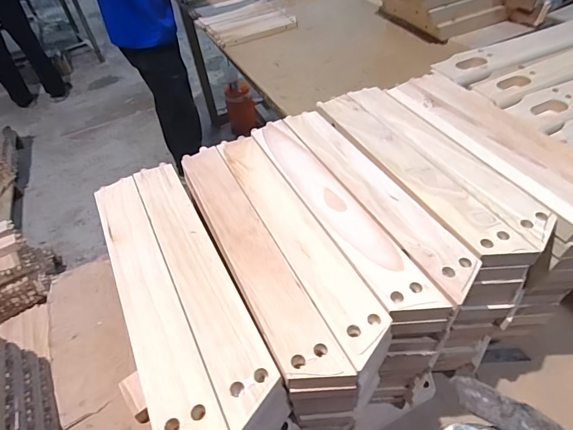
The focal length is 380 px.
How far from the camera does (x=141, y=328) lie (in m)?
0.287

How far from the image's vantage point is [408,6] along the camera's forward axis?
1121mm

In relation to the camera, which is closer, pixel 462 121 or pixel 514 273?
pixel 514 273

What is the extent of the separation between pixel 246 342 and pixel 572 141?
49.4 centimetres

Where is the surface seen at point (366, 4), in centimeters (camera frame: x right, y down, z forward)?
(29.1, -76.6, 136.7)

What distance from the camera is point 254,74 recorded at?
3.566ft

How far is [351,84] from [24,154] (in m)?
1.990

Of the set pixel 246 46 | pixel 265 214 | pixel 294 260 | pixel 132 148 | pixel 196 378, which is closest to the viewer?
pixel 196 378

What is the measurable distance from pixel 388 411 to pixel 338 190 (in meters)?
0.293

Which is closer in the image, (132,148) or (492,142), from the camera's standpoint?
(492,142)

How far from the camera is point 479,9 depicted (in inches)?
43.85

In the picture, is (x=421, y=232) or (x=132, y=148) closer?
(x=421, y=232)

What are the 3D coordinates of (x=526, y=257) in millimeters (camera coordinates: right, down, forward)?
(198, 35, 310)

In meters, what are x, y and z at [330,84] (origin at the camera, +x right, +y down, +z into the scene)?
(0.119, -0.356, 1.029)

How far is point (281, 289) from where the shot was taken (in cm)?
30.3

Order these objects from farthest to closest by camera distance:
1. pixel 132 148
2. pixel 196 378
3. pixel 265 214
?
pixel 132 148 → pixel 265 214 → pixel 196 378

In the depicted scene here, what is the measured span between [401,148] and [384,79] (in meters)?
0.720

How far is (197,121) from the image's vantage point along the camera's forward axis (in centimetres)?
159.4

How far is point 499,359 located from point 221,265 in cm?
42.2

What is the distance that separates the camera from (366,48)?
3.846ft

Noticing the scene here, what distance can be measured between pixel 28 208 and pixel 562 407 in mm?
2209

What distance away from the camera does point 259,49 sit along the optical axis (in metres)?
1.191

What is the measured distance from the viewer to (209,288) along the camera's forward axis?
308 mm
